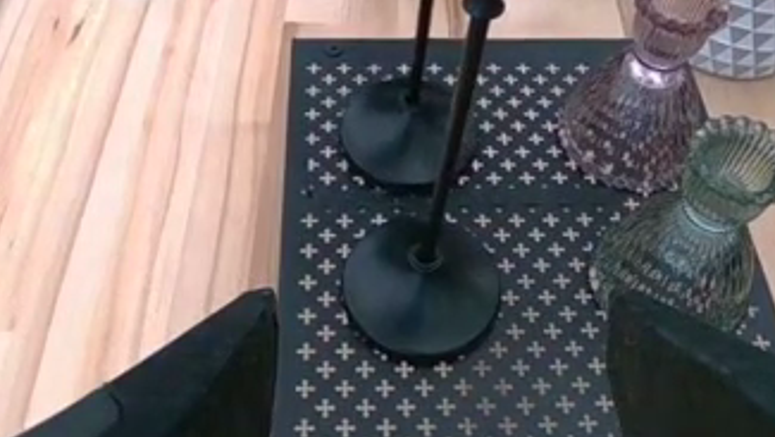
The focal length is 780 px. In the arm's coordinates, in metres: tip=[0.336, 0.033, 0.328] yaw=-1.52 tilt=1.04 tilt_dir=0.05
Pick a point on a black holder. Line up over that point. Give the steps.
Black holder: pixel (423, 273)
Spot straight below the gripper: below the image
Error right in the image ≈ 0.009 m
Error up in the image ≈ 0.129 m
Image right, in the arm's axes = (cos(yaw), sin(yaw)) = (cos(-1.52), sin(-1.52)) = (0.051, -0.999)
Image up, in the arm's axes = (-sin(yaw), cos(yaw)) = (0.999, 0.051)
Move = error right × image right + error up × image up = 0.009 × (0.051, -0.999) + 0.129 × (0.999, 0.051) = (0.129, -0.002) m
Target = tip + move = (0.336, 0.033) + (0.129, -0.002) = (0.465, 0.031) m
Distance to move = √(0.129² + (-0.002)²) = 0.129 m
Lined up before moving (within 0.02 m)? 0.129 ≥ 0.02, so no
